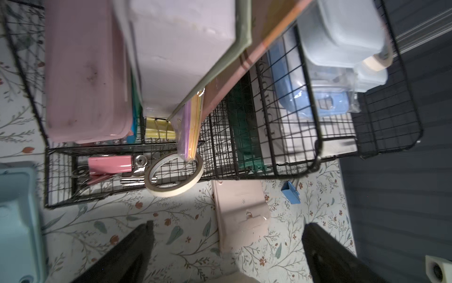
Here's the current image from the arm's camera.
- Sighting down the gripper, is the black basket at column 239, row 153 within 0.9 inches of that line?
- No.
- Does the TCP fall short of the black basket at column 239, row 153 after 10 inches along its heading?
- No.
